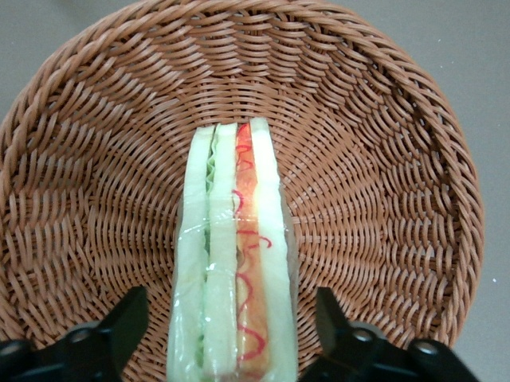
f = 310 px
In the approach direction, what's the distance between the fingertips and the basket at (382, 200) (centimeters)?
7 centimeters
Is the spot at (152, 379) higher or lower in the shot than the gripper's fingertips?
lower
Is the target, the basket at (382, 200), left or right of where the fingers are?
right
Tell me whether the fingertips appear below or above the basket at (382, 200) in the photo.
below
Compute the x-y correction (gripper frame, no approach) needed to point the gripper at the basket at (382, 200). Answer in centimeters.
right 10 centimeters, up 4 centimeters
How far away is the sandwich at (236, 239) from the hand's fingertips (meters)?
0.04 meters
